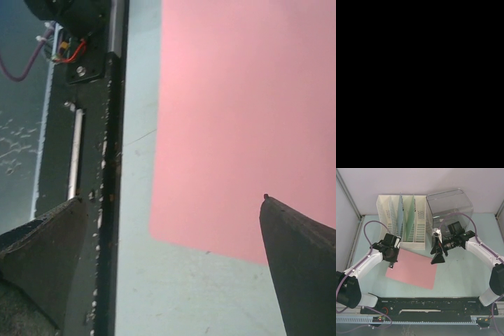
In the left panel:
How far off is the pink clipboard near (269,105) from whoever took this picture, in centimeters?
28.6

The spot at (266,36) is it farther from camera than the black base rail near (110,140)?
Nope.

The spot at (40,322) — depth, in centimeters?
9.7

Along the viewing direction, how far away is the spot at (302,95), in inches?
10.8

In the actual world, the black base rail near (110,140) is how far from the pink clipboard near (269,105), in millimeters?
229

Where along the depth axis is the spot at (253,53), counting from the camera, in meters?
0.286

